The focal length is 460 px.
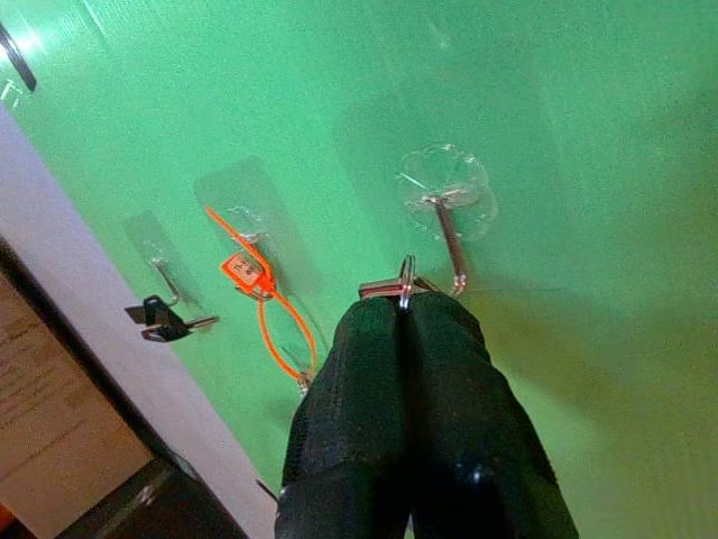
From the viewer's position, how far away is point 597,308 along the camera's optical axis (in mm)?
92

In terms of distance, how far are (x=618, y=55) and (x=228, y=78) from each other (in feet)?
0.31

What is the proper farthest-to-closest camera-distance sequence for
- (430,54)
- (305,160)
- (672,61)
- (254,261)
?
(254,261)
(305,160)
(430,54)
(672,61)

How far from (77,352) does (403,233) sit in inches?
26.70

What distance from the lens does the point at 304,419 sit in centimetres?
6.8

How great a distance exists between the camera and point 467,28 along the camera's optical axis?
3.04 inches

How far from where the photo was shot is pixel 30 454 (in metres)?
0.60

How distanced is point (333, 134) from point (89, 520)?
75.0cm

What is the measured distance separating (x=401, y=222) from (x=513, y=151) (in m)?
0.04

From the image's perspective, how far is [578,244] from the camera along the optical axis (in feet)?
0.28

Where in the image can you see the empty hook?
(451, 244)

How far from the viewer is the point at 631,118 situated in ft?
0.23

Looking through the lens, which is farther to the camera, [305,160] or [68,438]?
[68,438]

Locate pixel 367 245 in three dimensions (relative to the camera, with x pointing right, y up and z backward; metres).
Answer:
(0.003, 0.005, -0.125)

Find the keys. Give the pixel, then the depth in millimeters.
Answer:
[395, 290], 105 millimeters

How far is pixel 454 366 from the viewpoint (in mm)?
73

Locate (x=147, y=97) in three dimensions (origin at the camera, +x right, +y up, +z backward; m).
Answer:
(-0.072, 0.057, -0.157)

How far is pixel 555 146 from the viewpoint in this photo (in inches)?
3.13

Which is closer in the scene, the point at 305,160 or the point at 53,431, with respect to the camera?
the point at 305,160
